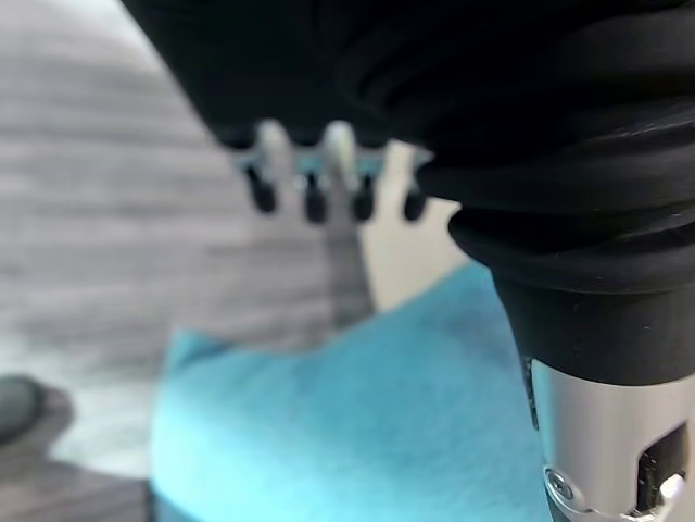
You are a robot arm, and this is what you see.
Check if the spot at (433,177) is closer to camera than the spot at (531,339). (Y/N)
Answer:
Y
Going by depth from the camera, is the spot at (561,493) the nearer one relative to the spot at (505,196)? (Y/N)
Answer:
N
From where this photo was taken, how far away is the spot at (240,35)?
Answer:
Roughly 69 mm from the viewpoint.
Less than 60 mm from the camera: is that where the spot at (654,424) is? (Y/N)
Answer:
N
Using depth, how far is the spot at (561,493) from the spot at (240,35)?
Answer:
Straight line: 161 mm.
How far does the spot at (172,51) sit from the spot at (433,177)?
Answer:
The distance is about 63 mm.
